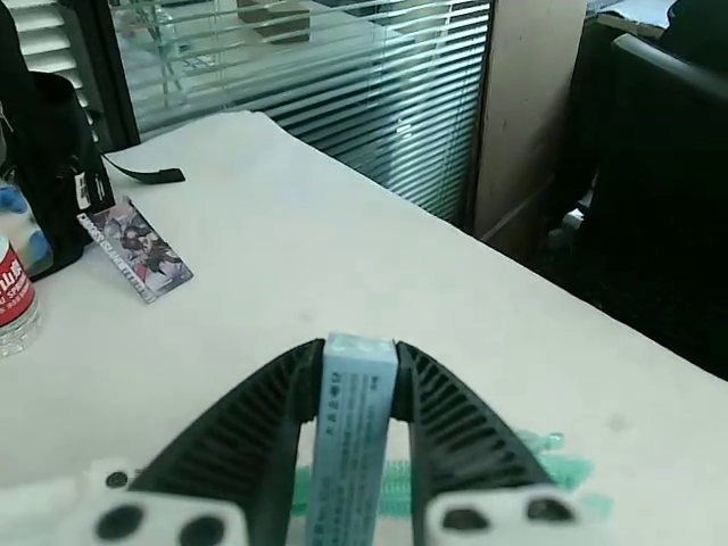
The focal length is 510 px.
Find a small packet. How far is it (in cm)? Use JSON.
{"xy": [120, 230], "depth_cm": 44.4}
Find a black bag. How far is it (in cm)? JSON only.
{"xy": [54, 162], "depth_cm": 41.6}
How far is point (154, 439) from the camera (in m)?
0.347
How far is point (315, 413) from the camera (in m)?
0.124
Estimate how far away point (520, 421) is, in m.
0.383
